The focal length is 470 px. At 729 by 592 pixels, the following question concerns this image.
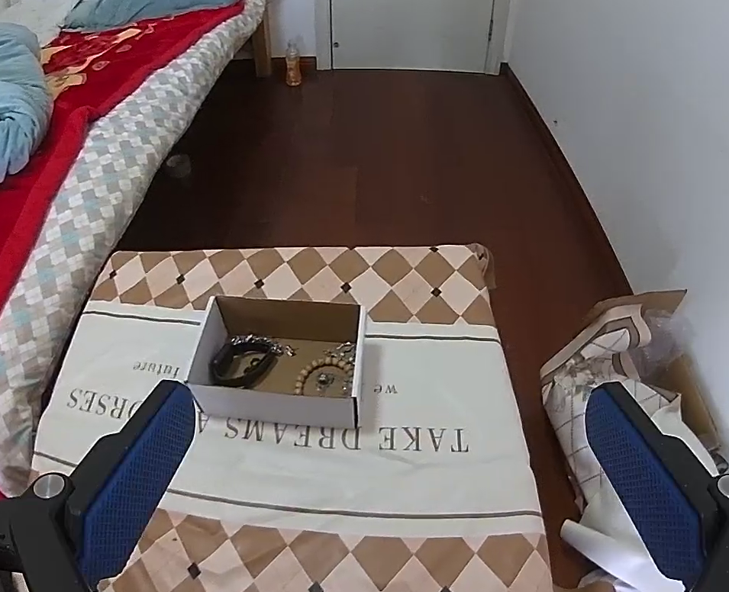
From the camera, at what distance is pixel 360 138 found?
68.41 inches

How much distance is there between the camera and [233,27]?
1.407 meters

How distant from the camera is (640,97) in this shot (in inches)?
38.53

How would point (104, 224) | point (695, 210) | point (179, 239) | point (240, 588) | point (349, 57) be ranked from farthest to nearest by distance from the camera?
1. point (349, 57)
2. point (179, 239)
3. point (695, 210)
4. point (104, 224)
5. point (240, 588)

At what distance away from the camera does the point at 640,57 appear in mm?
950

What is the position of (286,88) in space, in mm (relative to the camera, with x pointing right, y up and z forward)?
(-380, 972, 2058)

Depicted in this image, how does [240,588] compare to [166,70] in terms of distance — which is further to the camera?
[166,70]

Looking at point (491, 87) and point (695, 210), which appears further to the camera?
point (491, 87)

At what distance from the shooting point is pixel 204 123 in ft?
6.044

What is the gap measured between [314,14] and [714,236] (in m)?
1.986

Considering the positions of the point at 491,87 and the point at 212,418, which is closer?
the point at 212,418

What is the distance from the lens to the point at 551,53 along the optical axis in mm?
1548

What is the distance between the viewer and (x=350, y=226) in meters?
1.401

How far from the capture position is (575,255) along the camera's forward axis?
131.9cm

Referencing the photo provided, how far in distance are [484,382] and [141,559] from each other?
1.423 ft

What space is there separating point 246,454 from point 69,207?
57.7cm

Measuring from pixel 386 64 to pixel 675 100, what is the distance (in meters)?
1.655

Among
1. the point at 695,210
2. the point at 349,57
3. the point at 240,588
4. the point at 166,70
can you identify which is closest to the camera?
the point at 240,588

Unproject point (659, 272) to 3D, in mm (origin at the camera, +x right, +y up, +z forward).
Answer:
(704, 41, 967)

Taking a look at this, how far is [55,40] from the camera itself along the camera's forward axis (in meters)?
1.503

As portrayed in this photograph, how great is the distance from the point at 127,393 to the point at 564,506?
0.787 m

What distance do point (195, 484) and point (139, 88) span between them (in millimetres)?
1009

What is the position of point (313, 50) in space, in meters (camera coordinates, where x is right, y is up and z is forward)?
(-0.270, 1.217, 2.119)
